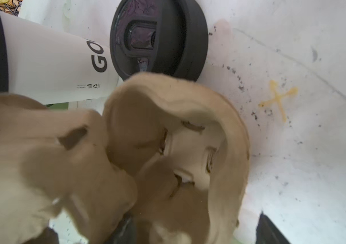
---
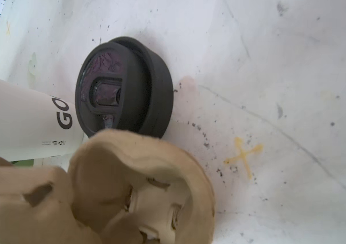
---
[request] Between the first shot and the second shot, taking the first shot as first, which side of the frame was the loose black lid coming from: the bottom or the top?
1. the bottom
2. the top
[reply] 2.
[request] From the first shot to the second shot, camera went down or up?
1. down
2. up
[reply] 2.
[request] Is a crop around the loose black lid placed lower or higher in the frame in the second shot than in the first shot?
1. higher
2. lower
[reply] 2.
